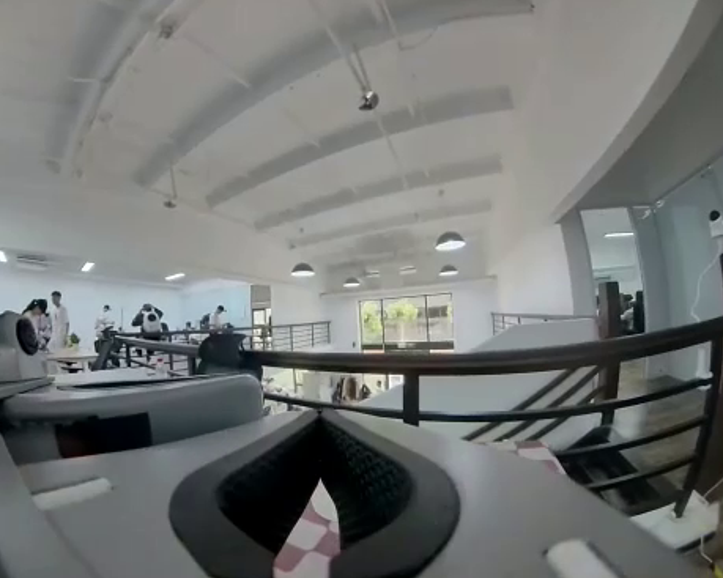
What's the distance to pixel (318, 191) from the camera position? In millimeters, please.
4448 millimeters
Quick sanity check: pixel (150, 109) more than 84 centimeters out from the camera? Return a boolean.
true
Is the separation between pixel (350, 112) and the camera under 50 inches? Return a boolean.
false
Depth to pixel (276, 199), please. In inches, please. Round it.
176 inches
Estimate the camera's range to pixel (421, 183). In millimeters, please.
4130 millimeters
